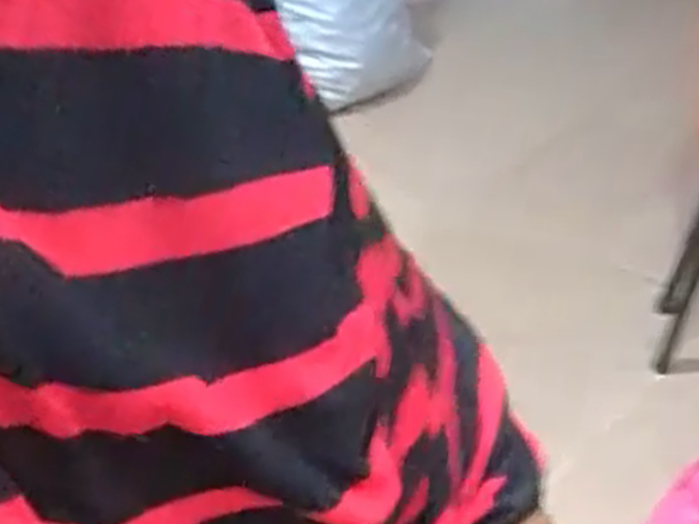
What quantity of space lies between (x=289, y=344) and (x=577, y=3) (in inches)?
109.30

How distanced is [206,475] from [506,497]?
0.420ft

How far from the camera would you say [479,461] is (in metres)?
0.284

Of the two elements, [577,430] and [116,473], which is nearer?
[116,473]

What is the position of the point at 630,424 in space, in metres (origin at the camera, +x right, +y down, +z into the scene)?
(0.393, 0.228, 1.395)

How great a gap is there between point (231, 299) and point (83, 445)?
0.038 m

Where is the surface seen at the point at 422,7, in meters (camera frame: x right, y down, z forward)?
(0.185, -0.644, 2.582)

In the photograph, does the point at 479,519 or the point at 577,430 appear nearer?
the point at 479,519

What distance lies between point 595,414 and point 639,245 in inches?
11.30

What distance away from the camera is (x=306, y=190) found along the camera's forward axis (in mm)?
191

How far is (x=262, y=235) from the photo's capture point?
18.5cm

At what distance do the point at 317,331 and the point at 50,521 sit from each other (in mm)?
60

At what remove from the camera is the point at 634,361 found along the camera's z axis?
140.0cm

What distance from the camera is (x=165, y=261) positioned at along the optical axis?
17.4 centimetres

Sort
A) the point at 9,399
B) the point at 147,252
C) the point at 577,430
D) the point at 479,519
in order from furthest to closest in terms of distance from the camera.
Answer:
the point at 577,430
the point at 479,519
the point at 147,252
the point at 9,399

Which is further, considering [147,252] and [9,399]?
[147,252]

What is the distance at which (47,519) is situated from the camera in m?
0.161

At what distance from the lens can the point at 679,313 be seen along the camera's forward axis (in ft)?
4.132

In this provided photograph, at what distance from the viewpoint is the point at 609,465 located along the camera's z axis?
1411 millimetres

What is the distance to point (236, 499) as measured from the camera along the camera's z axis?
183mm

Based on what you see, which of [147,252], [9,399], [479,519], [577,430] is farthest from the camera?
[577,430]

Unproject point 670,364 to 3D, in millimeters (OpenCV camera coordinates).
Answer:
(430, 137, 1334)

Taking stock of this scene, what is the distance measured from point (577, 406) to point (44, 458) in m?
1.357
